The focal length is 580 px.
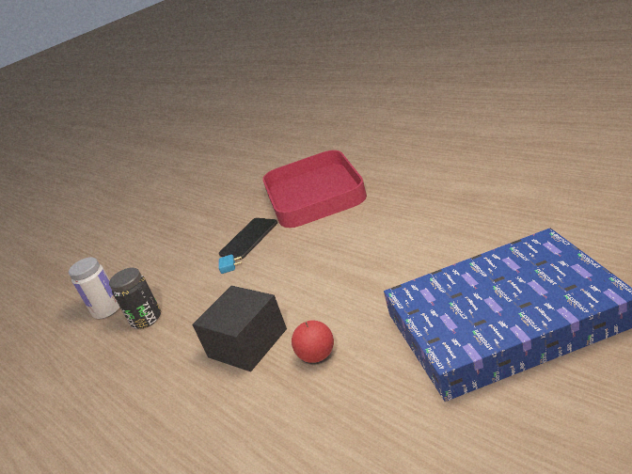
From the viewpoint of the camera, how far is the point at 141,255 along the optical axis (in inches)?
51.57

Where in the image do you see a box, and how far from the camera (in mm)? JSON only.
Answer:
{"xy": [510, 311], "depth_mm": 795}

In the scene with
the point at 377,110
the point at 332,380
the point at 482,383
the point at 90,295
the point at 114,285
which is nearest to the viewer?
the point at 482,383

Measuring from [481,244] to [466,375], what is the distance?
337 millimetres

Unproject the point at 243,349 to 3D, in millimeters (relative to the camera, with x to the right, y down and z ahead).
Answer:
(-111, 171, 876)

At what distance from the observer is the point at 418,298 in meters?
0.865

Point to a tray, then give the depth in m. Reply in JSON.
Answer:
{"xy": [313, 187], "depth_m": 1.365}

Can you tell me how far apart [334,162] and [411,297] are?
0.641 metres

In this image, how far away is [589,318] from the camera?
75.5 cm

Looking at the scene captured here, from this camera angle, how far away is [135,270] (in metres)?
1.043

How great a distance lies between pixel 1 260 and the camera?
1.487 metres

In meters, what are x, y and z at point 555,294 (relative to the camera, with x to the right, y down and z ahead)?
(0.326, 0.079, 0.801)

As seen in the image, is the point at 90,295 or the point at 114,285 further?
the point at 90,295

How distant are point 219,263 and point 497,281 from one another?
1.812ft

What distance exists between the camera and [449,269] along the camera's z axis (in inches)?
35.60

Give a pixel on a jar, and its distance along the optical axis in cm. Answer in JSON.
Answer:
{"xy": [93, 288], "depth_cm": 108.7}

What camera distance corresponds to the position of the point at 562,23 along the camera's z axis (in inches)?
74.17

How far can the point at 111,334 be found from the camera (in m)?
1.078

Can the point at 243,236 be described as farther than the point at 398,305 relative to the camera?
Yes

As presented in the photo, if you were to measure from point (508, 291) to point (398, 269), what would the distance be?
0.761ft

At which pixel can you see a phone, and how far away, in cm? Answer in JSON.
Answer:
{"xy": [248, 237], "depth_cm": 123.5}
